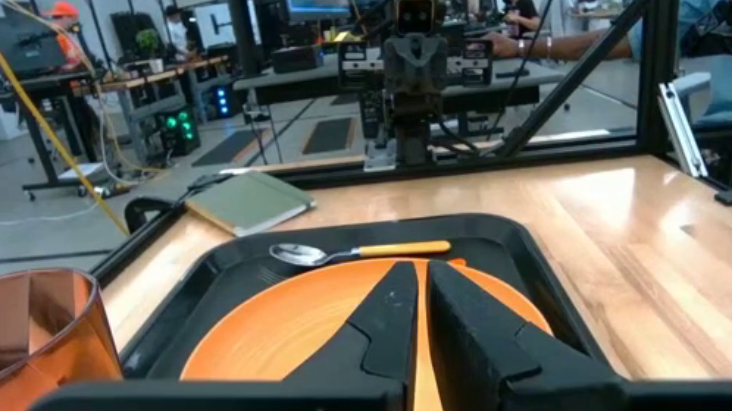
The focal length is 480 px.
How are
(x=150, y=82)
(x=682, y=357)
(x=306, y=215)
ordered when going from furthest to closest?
(x=150, y=82), (x=306, y=215), (x=682, y=357)

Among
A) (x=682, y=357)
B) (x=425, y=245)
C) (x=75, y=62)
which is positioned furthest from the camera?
(x=75, y=62)

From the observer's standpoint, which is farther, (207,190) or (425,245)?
(207,190)

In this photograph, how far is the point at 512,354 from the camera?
6.4 cm

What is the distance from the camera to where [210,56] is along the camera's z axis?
5269 millimetres

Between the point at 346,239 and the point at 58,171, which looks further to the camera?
the point at 58,171

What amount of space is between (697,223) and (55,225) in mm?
4022

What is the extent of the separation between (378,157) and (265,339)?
1.546ft

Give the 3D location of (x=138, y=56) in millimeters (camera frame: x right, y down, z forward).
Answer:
(-2214, -1456, 4679)

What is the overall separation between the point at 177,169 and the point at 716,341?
4.55 m

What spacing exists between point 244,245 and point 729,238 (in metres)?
0.50

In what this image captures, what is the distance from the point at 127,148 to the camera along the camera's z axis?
188.12 inches

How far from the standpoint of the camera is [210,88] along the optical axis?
224.98 inches

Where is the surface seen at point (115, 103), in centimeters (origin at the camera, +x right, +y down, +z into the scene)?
(-241.4, -98.5, 462.6)

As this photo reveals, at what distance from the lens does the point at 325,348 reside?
2.63 inches

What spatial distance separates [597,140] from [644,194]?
21.0 cm

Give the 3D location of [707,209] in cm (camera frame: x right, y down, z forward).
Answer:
(37.4, 0.4, 50.7)

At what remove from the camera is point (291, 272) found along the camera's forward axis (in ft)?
1.66

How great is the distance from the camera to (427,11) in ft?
1.85

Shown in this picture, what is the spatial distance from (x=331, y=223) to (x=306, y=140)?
12.770 ft

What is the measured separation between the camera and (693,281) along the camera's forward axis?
38.8 cm

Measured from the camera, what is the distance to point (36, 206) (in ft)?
13.42

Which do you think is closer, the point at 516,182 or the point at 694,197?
the point at 694,197
